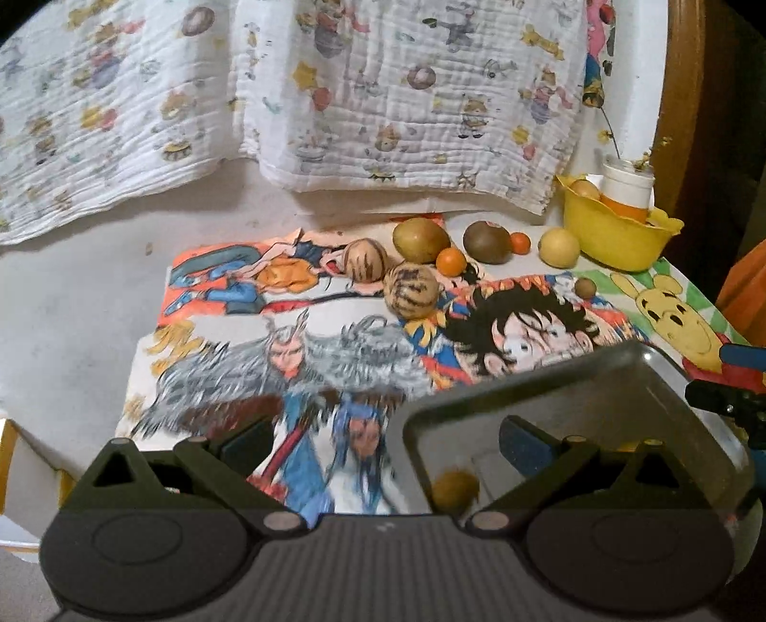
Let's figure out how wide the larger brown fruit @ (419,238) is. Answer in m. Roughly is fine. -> 0.06 metres
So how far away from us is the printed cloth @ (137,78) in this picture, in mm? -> 236 millimetres
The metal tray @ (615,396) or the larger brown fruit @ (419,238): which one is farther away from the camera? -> the larger brown fruit
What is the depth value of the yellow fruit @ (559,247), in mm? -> 424 millimetres
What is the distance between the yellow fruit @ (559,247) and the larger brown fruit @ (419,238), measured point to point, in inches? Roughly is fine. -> 8 inches
